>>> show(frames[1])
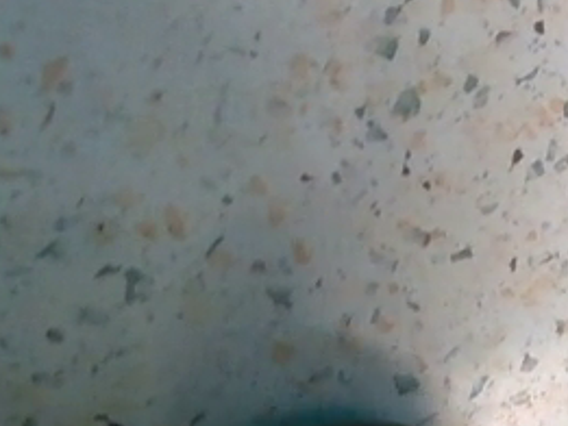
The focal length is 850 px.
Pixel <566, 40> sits 106 mm from the camera.
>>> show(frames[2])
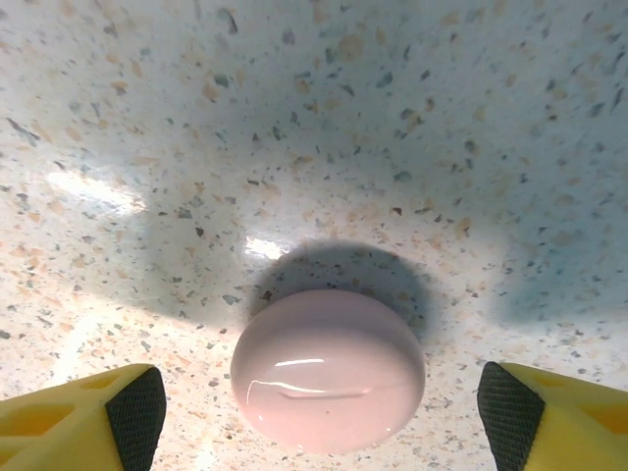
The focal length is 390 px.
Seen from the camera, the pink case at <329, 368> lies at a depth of 87 mm.
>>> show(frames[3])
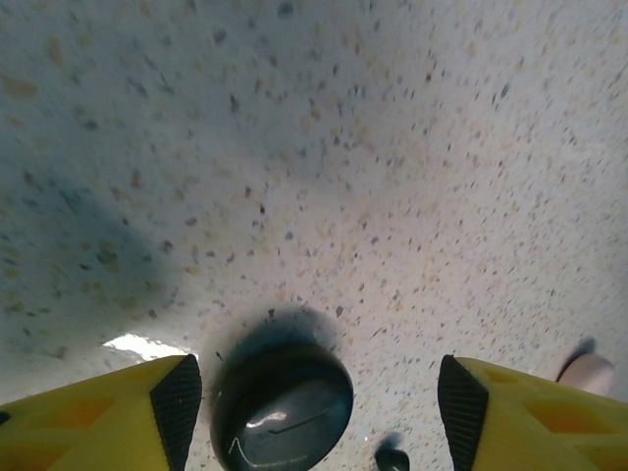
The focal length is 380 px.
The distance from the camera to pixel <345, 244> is 131 mm.
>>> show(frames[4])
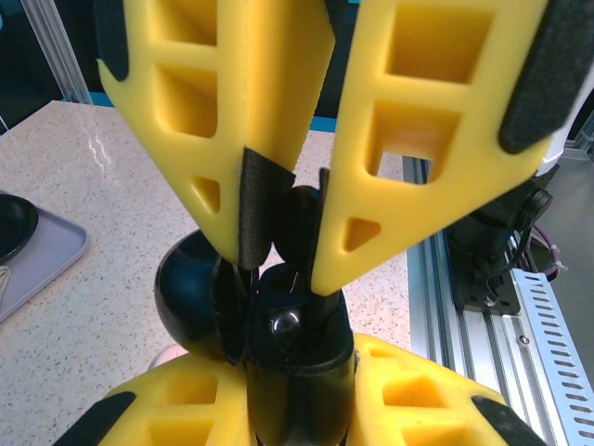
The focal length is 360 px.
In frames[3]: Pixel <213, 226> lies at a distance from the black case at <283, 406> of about 57 mm.
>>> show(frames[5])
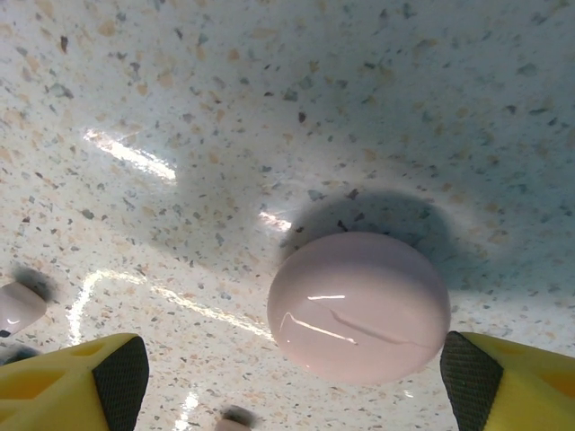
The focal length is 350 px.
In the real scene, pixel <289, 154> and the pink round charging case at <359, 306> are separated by 42 mm, point to point.
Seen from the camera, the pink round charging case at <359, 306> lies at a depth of 86 mm.
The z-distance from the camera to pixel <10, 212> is 112 mm.
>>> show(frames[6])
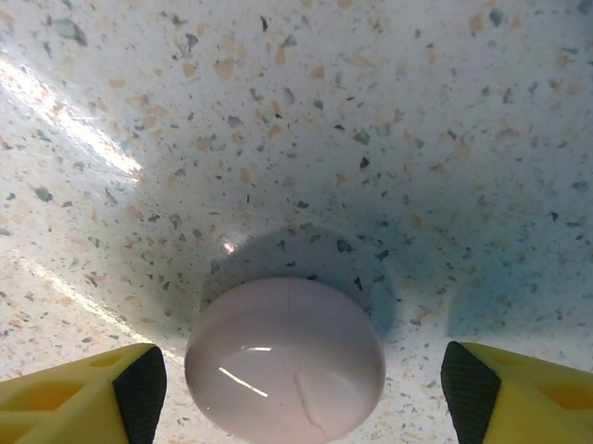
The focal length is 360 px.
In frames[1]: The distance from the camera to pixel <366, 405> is 104 mm.
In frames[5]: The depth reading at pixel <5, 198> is 109 mm.
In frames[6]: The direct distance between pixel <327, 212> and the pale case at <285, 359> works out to 34 mm.
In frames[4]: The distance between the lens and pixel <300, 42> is 65 mm.
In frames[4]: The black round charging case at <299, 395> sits 56 mm from the camera.
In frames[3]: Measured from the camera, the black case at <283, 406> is 114 mm away.
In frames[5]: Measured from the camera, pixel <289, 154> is 90 mm away.
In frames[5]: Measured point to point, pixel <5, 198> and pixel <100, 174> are 37 mm apart.
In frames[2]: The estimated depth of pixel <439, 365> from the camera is 112 mm.
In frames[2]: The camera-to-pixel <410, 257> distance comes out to 94 mm.
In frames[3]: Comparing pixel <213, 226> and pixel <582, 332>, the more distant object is pixel <582, 332>.
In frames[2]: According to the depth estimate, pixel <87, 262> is 98 mm from the camera.
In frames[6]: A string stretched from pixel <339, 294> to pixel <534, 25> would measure 67 mm.
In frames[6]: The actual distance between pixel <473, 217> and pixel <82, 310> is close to 104 mm.
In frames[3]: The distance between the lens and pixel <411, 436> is 196 mm.
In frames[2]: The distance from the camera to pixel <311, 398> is 90 mm.
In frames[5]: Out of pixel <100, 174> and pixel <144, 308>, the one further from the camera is pixel <144, 308>.
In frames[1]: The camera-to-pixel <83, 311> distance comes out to 83 mm.
